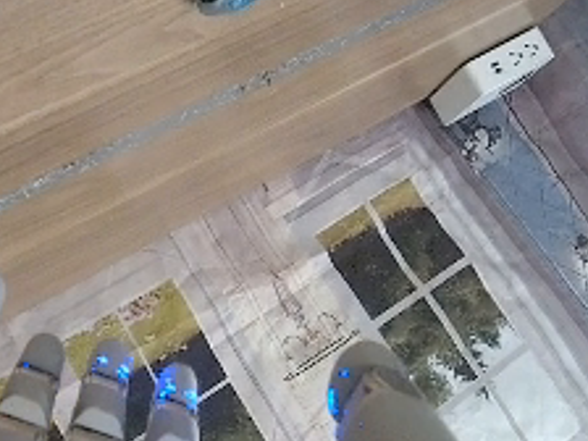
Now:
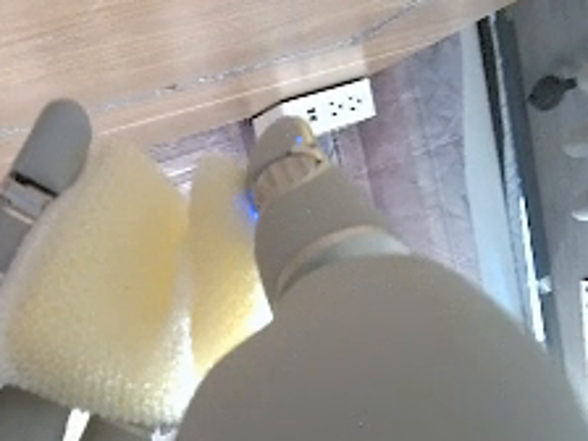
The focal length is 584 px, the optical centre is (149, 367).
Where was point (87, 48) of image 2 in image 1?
out of view
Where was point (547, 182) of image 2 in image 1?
out of view
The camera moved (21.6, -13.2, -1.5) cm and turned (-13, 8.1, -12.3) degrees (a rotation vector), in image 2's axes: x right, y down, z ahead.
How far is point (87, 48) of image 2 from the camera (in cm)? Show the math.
Same point in image 1: out of view, so can't triangulate
Depth by eye ≈ 30.1 cm
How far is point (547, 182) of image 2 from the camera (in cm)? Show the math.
Same point in image 1: out of view, so can't triangulate
Depth by eye ≈ 177.8 cm
